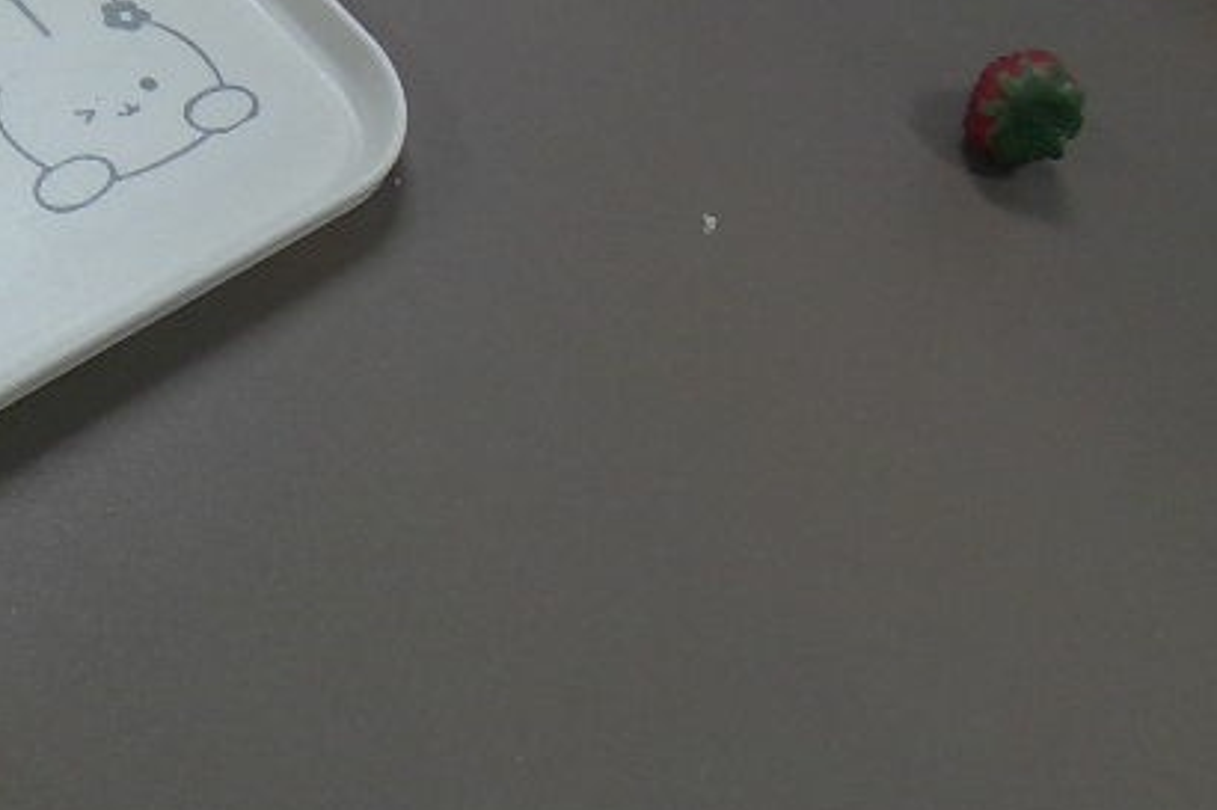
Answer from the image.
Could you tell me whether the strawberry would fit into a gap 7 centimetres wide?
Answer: yep
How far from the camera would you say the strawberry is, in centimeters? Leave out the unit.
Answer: 38.4
